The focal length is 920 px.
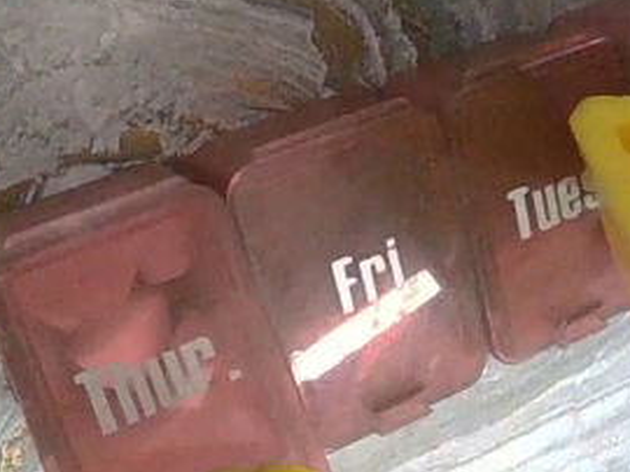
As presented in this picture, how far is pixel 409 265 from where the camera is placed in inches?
4.47

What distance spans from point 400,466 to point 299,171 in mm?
64

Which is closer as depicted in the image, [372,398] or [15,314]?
[15,314]

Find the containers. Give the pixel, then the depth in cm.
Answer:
(386, 260), 11.2 cm

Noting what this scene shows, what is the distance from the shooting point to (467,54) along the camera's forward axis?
0.130 m

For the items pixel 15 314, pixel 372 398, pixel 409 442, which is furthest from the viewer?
pixel 409 442

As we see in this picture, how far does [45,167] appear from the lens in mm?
115

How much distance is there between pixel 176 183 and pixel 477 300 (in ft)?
0.139

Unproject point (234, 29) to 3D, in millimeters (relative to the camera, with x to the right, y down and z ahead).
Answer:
(-11, -28, 121)

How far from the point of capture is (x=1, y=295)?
0.095 metres

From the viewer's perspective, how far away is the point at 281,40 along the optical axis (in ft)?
0.407

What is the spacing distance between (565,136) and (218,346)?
52 mm

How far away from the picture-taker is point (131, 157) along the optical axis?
120 millimetres

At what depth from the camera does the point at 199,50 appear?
120 mm

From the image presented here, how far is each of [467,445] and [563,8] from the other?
7.1 cm

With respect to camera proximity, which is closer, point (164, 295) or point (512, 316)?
point (164, 295)

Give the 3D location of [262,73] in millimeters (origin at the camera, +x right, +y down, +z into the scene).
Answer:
(-7, -22, 124)

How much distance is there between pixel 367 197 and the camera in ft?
0.360
